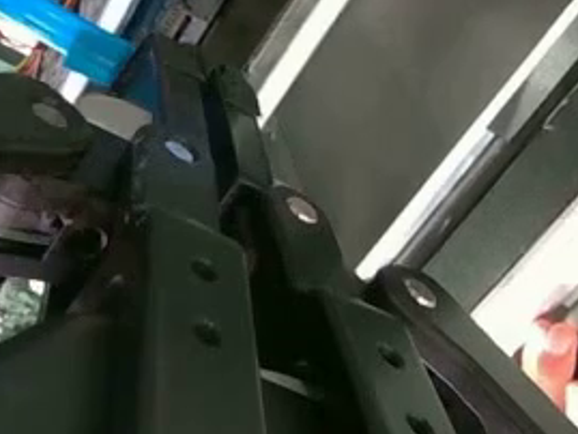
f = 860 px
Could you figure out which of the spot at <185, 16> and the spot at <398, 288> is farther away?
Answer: spot at <185, 16>
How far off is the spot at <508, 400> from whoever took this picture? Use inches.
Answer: 4.4
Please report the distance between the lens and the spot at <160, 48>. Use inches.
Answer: 5.7
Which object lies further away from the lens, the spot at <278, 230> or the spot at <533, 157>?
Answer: spot at <533, 157>
